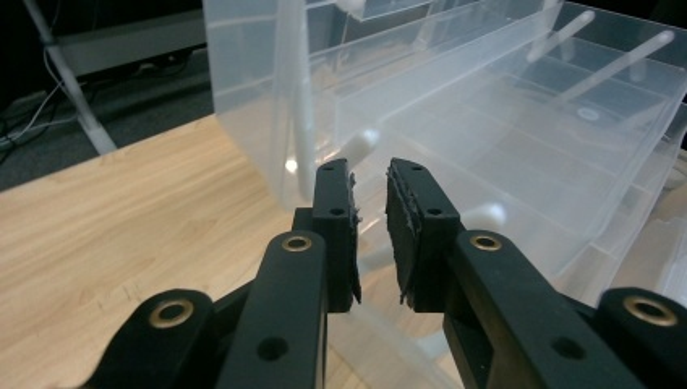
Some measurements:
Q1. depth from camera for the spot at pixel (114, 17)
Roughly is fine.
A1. about 1658 mm

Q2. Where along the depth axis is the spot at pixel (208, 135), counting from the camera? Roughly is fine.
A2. about 465 mm

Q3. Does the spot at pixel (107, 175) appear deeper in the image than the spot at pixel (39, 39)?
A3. no

